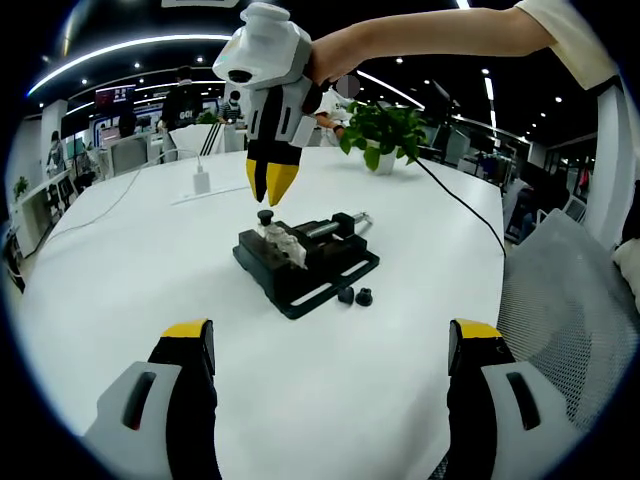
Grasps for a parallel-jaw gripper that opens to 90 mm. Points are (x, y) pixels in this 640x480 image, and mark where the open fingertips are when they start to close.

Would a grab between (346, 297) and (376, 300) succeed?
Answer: No

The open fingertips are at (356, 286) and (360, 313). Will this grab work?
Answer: Yes

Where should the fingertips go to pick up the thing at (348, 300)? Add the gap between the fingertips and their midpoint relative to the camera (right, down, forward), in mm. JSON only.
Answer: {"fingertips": [[327, 295], [380, 302]], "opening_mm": 57, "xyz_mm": [28, 70, 212]}

